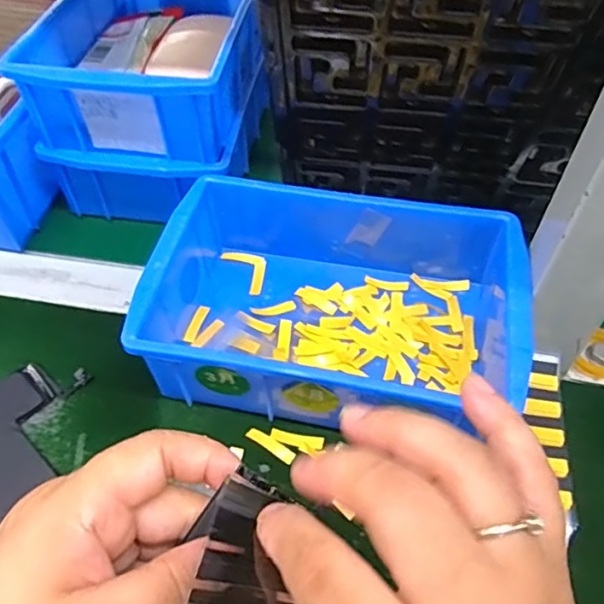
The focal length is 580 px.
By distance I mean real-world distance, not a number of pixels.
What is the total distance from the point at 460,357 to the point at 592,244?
4.01 inches

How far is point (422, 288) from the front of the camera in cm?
37.6

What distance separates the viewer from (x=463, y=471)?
15.5 centimetres

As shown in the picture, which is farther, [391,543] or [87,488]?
[87,488]

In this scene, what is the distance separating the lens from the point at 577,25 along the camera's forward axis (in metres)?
0.256

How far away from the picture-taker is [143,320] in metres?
0.296

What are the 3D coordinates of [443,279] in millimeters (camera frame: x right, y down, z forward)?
(92, -15, 375)

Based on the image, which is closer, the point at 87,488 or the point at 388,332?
the point at 87,488

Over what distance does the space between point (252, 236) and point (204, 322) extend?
2.93 inches

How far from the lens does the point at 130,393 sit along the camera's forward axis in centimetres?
34.2

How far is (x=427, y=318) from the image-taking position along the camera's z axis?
1.177 feet

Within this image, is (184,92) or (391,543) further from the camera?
(184,92)

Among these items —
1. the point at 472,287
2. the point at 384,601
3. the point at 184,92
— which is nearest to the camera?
the point at 384,601

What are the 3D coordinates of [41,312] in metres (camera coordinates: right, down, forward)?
(-0.168, 0.007, 0.372)

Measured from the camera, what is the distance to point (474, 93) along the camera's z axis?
0.301 metres

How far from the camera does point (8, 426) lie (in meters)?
0.320

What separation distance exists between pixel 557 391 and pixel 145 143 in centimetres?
29.1

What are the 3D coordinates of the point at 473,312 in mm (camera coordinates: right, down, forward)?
(106, 7, 356)

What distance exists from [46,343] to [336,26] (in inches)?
9.80

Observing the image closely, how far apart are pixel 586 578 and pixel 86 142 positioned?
0.375 metres

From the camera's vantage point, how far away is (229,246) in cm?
39.8

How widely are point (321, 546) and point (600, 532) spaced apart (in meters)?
0.197

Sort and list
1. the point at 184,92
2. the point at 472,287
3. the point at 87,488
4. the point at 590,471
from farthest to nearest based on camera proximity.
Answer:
the point at 472,287 → the point at 184,92 → the point at 590,471 → the point at 87,488
